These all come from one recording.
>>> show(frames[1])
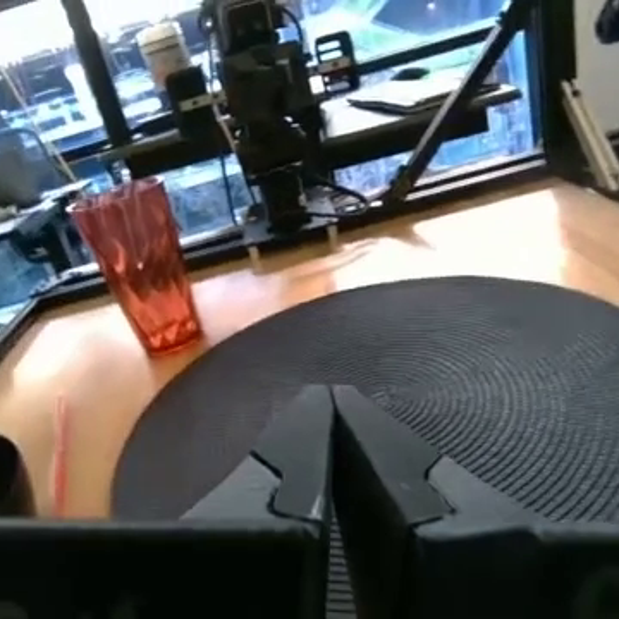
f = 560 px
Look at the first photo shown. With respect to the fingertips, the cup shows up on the left side of the frame.
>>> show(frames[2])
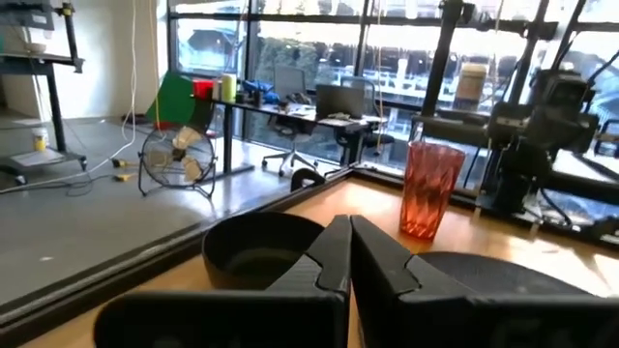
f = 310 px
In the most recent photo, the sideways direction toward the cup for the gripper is right.
